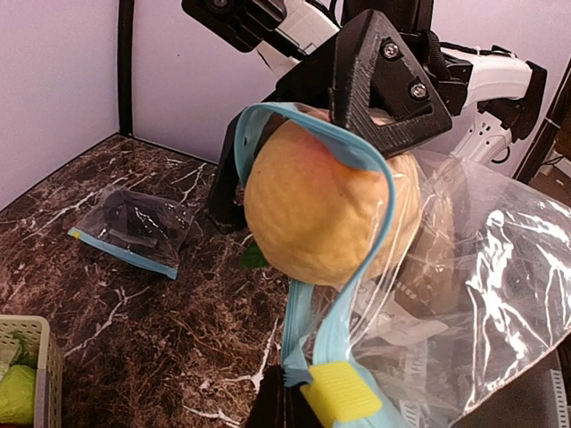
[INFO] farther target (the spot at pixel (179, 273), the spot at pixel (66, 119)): The spot at pixel (66, 119)
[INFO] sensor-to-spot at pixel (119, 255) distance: 42.1 centimeters
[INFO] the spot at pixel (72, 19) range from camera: 47.4 centimeters
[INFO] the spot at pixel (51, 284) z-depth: 37.6 centimeters
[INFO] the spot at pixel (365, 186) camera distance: 9.0 centimeters
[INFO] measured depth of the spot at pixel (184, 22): 59.7 centimeters
